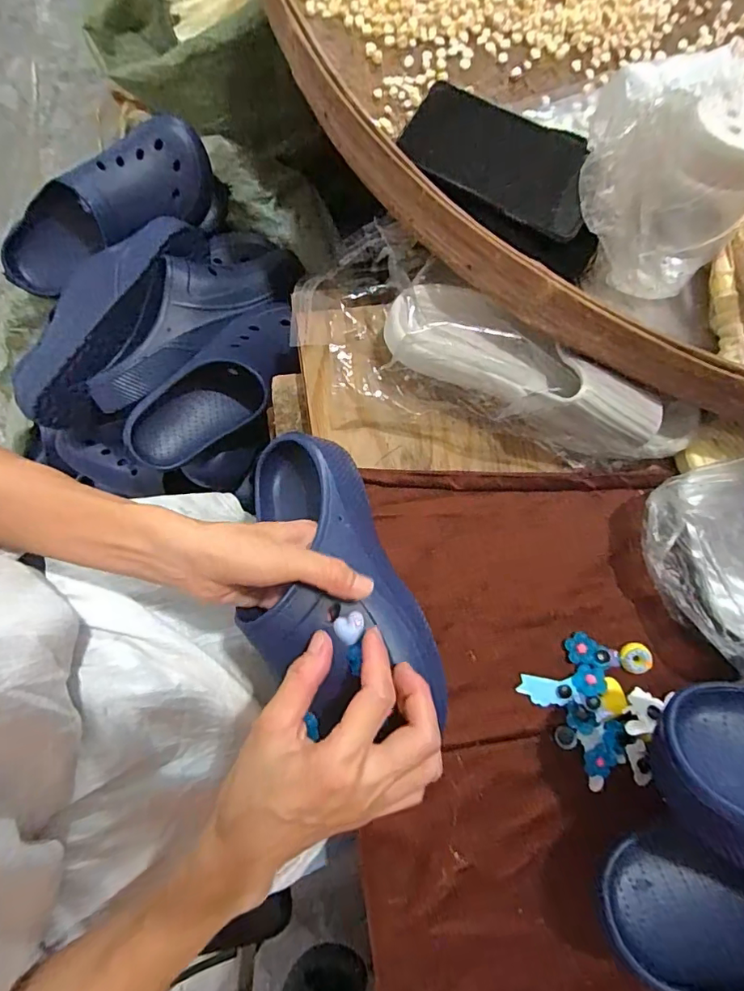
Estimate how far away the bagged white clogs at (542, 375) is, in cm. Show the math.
Opposite edges: (391, 305), (673, 456)
Physical size: about 25.7 cm
Apparent size = sqrt((673 - 391)^2 + (456 - 305)^2) = 320 px
Focal length: about 500 px
Depth = focal length * physical size / apparent size = 500 * 25.7 / 320 = 40.2 cm
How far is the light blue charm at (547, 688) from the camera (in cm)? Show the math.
Opposite edges: (515, 690), (578, 695)
Physical size: about 5.0 cm
Apparent size = sqrt((578 - 515)^2 + (695 - 690)^2) = 63 px
Depth = focal length * physical size / apparent size = 500 * 5.0 / 63 = 39.7 cm
